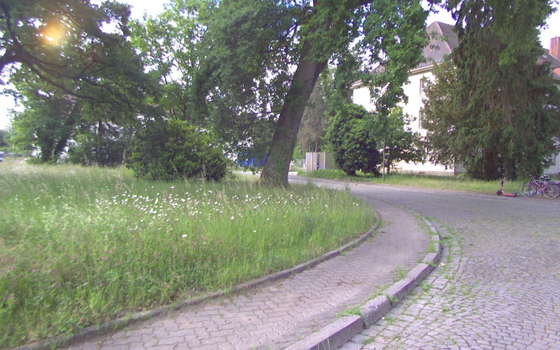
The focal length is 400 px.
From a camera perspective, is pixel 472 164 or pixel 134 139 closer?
pixel 134 139

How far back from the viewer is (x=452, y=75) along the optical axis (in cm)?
3145

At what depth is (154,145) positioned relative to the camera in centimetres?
2404

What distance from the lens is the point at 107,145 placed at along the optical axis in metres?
38.4

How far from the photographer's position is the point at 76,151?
35.3m

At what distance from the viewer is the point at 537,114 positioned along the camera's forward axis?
90.7 feet

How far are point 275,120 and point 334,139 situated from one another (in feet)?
67.5

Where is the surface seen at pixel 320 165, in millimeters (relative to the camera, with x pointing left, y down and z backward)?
(-4588, -1027, -45756)

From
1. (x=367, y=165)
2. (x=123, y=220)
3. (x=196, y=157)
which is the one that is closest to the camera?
(x=123, y=220)

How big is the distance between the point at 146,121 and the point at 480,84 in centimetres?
2235

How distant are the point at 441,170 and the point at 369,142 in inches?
503

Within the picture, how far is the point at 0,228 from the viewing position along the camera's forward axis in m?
4.54

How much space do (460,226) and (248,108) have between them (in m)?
11.8

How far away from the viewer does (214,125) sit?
16.9 metres

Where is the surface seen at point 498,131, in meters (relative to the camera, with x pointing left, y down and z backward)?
(-14.51, -2.77, -26.98)

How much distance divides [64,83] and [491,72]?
2738cm

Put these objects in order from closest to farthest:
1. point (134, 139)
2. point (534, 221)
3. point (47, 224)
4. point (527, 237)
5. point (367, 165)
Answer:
point (47, 224) → point (527, 237) → point (534, 221) → point (134, 139) → point (367, 165)

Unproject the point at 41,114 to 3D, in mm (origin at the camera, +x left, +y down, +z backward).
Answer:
(23492, -5699, -38023)

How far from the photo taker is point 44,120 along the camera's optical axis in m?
37.6

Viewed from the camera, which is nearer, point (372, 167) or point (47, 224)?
point (47, 224)

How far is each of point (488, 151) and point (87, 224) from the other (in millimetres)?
28761

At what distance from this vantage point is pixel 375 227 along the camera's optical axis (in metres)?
8.91

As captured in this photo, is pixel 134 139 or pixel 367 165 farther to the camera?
pixel 367 165
